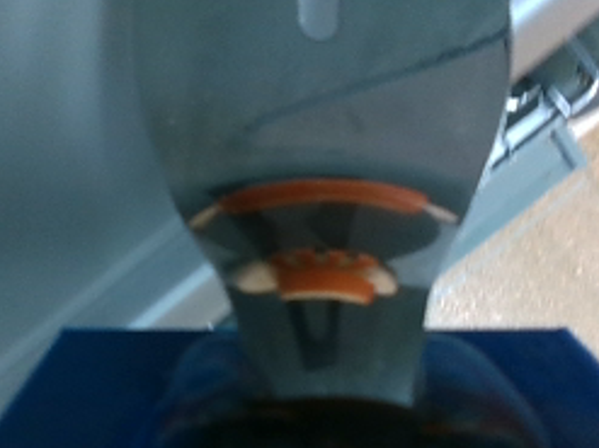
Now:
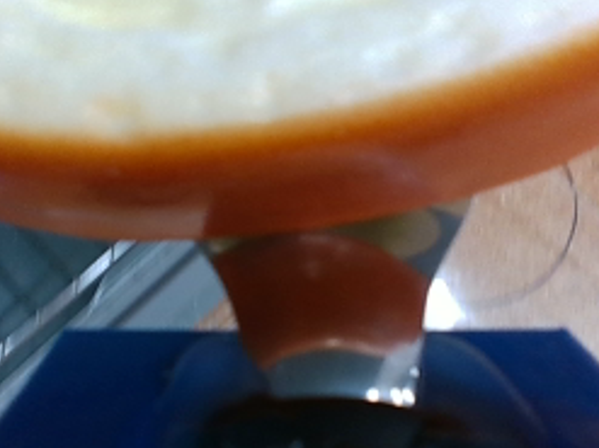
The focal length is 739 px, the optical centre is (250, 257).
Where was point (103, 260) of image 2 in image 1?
hidden
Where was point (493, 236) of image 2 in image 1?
[561, 312]
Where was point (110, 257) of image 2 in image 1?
hidden
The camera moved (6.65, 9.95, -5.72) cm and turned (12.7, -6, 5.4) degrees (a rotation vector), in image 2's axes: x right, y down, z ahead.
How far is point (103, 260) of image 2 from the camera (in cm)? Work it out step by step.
In image 1: hidden, so can't triangulate
Depth ≈ 28.1 cm
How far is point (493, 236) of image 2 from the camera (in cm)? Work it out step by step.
In image 1: (561, 312)
Lens distortion: small
Corrected for the turn = (561, 312) rotated by (-12.7, 6, -5.4) degrees = (684, 453)
Shift in y = 453 − 236 = 217 px
Pixels from centre = 453 − 257 = 196 px
Depth = (focal length × move down − pixels from centre × move ahead) / shift = (739 × 9.95 − 196 × (-5.72)) / 217 = (7353.05 − (-1121.12)) / 217 = 8474.17 / 217 = 39.1 cm
